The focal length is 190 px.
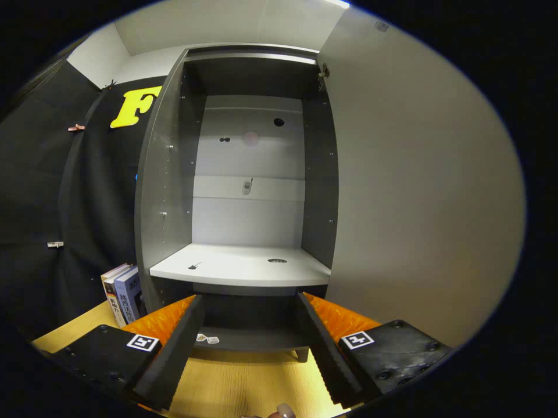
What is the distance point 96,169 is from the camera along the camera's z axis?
1.840ft

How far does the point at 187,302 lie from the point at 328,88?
487mm

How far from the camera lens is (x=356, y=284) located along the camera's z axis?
0.254 meters

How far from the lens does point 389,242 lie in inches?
8.02

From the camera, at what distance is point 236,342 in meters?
0.331

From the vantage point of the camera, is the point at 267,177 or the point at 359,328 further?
the point at 267,177

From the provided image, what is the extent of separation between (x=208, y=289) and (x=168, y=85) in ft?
2.246

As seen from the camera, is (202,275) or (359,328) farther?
(202,275)

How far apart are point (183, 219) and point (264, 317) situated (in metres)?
0.400

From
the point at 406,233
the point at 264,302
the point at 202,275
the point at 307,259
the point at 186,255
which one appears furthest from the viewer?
the point at 264,302

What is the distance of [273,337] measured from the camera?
1.205 ft

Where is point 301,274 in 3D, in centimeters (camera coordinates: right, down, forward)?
(5.0, 14.8, 35.0)

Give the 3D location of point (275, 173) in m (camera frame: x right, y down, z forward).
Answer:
(-0.008, -0.129, 0.585)

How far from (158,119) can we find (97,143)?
2.575ft

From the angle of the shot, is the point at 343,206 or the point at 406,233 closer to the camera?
the point at 406,233

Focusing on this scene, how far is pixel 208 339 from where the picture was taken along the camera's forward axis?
0.320 m

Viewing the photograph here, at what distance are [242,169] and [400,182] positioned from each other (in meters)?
0.472

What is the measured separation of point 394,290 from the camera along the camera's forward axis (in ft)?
0.578

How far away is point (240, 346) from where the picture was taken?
0.315m

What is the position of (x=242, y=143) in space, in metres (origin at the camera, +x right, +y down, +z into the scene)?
(-0.112, -0.244, 0.567)

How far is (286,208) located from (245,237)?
6.60 inches

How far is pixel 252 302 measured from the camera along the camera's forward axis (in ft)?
1.776

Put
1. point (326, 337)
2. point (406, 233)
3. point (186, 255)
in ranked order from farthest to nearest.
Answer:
point (186, 255) → point (406, 233) → point (326, 337)
